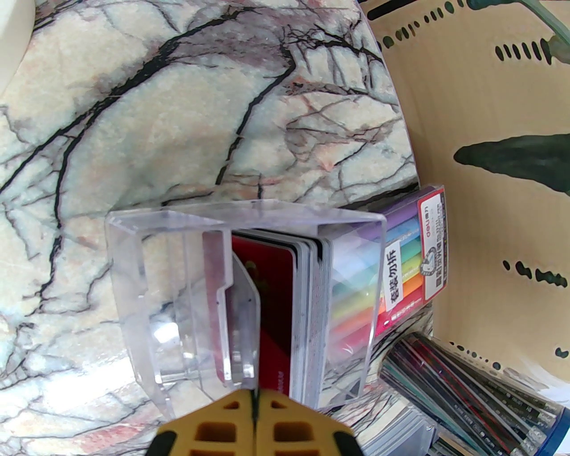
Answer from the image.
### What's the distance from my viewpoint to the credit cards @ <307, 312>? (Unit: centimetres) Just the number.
10.7

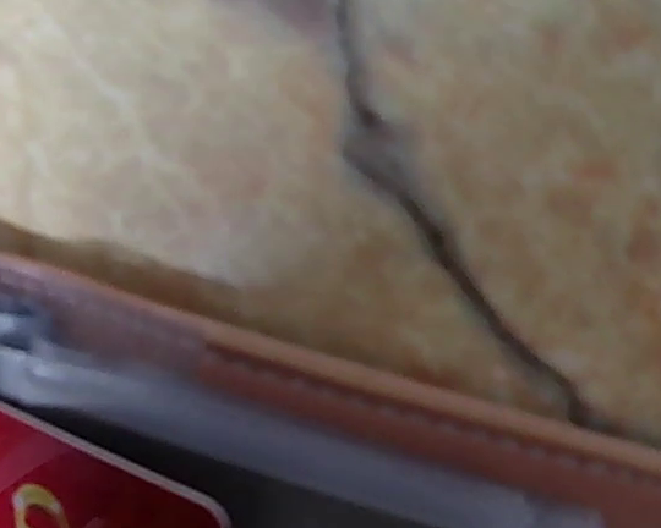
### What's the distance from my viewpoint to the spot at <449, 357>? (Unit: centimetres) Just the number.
7.8

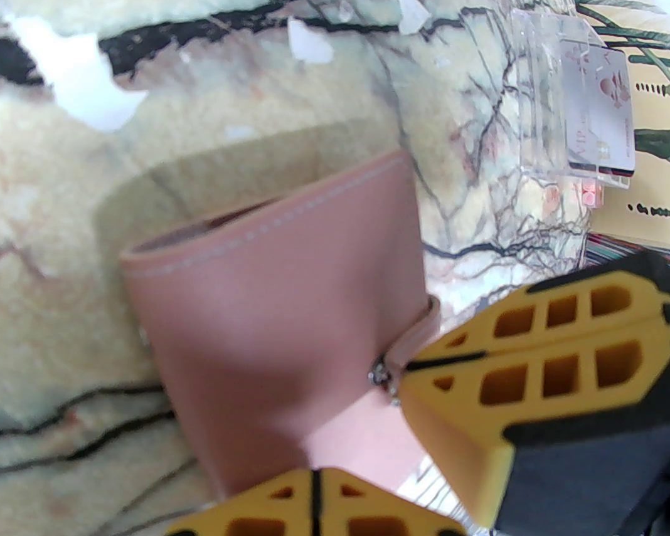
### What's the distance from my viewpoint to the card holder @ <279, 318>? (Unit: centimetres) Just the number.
7.6

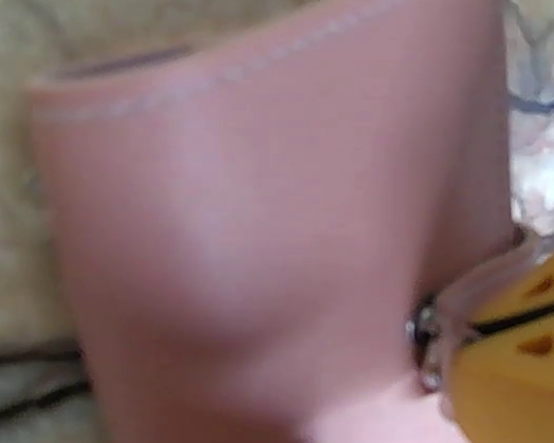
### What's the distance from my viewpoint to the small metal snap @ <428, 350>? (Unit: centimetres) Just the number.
10.5

